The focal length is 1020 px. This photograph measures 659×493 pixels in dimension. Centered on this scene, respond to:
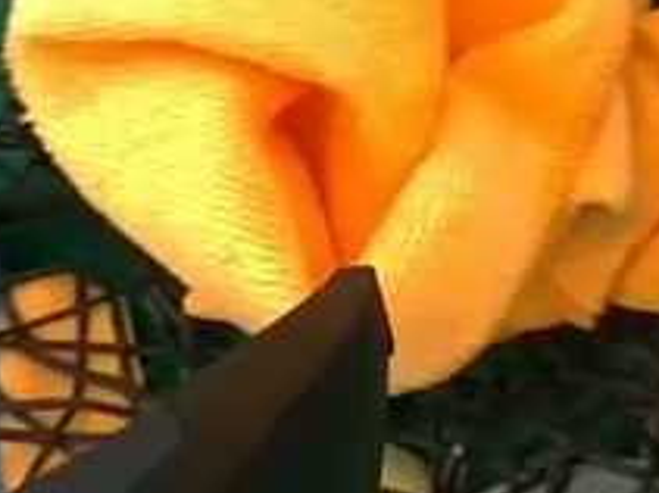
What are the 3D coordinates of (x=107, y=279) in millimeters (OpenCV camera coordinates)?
(-69, 10, 342)

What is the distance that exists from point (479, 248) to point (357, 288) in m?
0.121

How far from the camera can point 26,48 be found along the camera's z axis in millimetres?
208

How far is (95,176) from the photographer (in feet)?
0.684

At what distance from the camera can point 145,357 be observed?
330 mm

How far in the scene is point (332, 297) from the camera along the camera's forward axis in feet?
0.318

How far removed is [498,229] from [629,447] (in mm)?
81

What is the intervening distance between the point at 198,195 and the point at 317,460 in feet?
0.410

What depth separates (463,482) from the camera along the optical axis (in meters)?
0.282

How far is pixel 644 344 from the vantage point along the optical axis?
27.2cm

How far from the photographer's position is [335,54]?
199 mm

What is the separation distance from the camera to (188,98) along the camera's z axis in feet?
0.662

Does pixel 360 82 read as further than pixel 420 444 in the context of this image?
No

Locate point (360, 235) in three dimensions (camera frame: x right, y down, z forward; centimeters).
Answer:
(0.7, -0.3, 20.9)

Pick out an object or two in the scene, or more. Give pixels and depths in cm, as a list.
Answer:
- orange towel [348,35]: 19.9 cm

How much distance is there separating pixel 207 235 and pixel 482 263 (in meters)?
0.059
